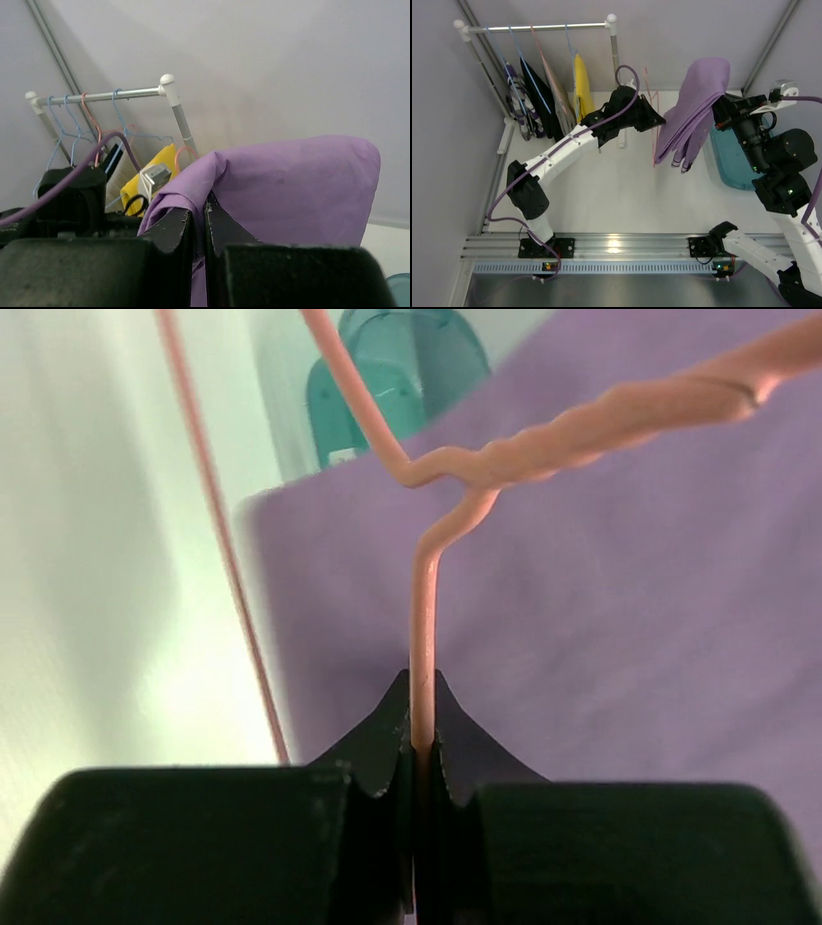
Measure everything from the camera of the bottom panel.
Input: Give me the depth of the spot at <126, 549>. Give it in cm.
Output: 35.3
Input: Give me the depth of the spot at <332, 799>. Give it in cm.
Output: 3.5
Input: Give me the depth of the spot at <84, 730>. Give it in cm.
Output: 33.5
Input: Give me the depth of the spot at <177, 449>. Give it in cm.
Output: 37.9
Input: Give me the depth of the spot at <115, 676>. Give it in cm.
Output: 35.0
Input: Give me the depth of the spot at <182, 504>. Give it in cm.
Output: 38.4
